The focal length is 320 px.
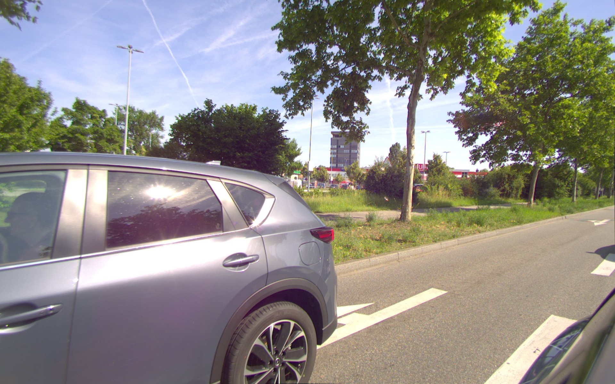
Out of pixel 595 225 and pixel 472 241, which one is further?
pixel 595 225

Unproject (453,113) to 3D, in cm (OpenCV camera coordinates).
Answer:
(1007, -481, 2131)

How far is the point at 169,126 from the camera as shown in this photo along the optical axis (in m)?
13.7

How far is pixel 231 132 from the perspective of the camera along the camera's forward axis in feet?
44.8

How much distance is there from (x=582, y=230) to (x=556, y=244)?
4808 mm

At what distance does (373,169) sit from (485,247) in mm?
15961

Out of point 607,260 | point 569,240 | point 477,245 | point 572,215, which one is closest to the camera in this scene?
point 607,260

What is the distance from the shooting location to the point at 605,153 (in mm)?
29974

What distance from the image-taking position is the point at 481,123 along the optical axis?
20.5m

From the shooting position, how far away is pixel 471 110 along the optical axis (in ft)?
74.3

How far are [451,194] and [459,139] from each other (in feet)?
33.2

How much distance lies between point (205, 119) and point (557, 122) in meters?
20.5

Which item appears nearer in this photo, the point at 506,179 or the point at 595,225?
the point at 595,225

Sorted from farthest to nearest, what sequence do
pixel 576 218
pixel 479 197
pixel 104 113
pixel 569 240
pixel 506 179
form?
pixel 506 179 → pixel 479 197 → pixel 104 113 → pixel 576 218 → pixel 569 240

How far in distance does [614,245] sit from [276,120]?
12.7 metres

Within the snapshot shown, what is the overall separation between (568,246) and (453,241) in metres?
3.01

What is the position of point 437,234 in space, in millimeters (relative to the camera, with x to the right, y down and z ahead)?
(3792, 1260, 8971)

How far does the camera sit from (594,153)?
2957cm

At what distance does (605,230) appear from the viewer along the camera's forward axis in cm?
1235

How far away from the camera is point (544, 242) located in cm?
933

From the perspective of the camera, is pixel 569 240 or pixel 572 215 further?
pixel 572 215

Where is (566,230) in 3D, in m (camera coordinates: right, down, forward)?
(10.01, 1.55, 12.11)

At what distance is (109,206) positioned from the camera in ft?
5.91
